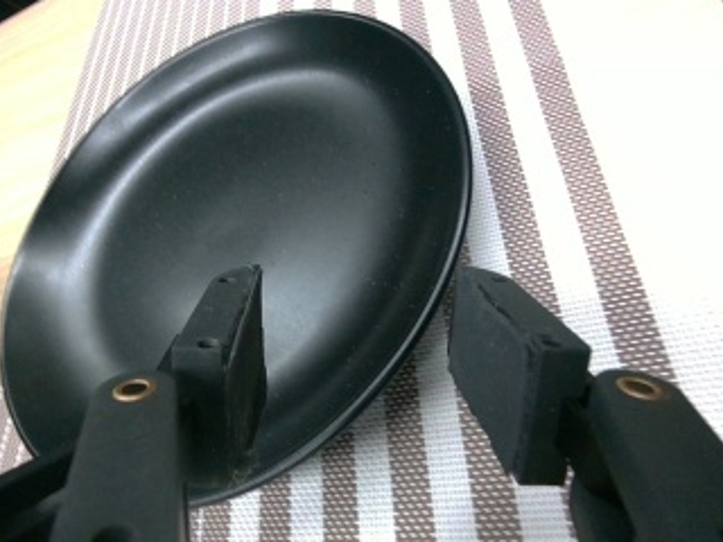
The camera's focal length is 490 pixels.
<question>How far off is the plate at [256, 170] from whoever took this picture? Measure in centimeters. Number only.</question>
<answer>21.8</answer>
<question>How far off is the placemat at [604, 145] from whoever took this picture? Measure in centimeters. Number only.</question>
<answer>17.4</answer>
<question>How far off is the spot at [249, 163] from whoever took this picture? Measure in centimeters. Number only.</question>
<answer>22.1</answer>
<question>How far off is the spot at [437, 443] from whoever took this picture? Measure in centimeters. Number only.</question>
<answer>15.1</answer>
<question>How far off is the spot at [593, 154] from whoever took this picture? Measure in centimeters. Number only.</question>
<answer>17.4</answer>
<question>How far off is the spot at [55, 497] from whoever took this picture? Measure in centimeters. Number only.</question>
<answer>6.3</answer>
